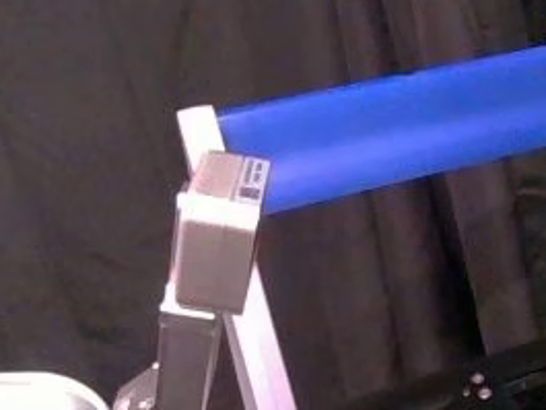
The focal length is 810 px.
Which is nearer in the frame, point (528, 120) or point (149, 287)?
point (528, 120)

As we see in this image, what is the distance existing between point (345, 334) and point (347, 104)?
2.019 ft

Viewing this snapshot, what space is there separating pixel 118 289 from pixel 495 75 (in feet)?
2.612

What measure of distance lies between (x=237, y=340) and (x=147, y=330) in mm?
755

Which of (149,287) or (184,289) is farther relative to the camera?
(149,287)

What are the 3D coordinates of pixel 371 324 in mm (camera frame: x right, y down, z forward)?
(131, 158, 1066)

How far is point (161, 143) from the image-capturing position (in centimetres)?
117.9

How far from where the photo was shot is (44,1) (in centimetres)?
117.6

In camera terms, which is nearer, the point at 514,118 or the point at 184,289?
the point at 184,289

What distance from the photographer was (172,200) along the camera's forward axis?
1185 millimetres

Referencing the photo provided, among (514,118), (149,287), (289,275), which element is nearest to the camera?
(514,118)

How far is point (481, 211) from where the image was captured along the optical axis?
2.871 ft

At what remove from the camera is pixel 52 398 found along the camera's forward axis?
0.374 m

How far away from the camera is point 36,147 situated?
1.201 metres

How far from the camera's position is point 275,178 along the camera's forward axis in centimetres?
50.3

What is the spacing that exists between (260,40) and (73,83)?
0.864ft

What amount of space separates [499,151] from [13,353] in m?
0.911

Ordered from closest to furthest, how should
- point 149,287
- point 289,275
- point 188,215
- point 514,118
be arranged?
point 188,215 → point 514,118 → point 289,275 → point 149,287

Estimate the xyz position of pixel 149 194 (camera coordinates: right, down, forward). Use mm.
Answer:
(-166, -14, 1189)

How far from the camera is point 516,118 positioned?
0.530 meters

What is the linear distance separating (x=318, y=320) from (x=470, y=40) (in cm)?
43.7

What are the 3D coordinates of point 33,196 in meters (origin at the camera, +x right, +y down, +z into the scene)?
(-0.323, -0.010, 1.210)

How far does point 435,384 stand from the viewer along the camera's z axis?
70.5 cm
